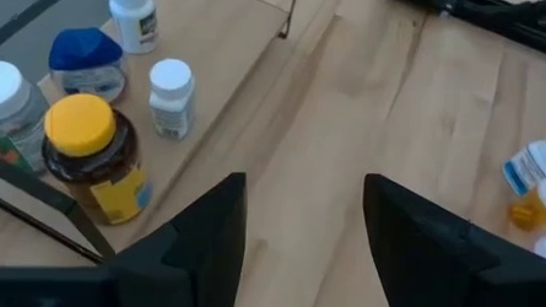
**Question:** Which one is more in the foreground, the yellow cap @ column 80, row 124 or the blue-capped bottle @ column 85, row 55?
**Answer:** Going with the yellow cap.

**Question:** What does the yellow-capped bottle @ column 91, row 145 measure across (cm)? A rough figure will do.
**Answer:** My estimate is 7 cm.

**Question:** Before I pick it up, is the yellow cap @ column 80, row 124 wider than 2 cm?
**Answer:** Yes.

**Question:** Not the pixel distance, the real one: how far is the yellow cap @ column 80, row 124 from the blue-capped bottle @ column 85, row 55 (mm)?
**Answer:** Best guess: 126 mm.

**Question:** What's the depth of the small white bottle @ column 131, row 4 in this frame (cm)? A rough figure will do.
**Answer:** About 44 cm from the camera.

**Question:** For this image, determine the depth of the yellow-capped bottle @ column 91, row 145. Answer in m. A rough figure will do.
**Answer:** 0.28 m.

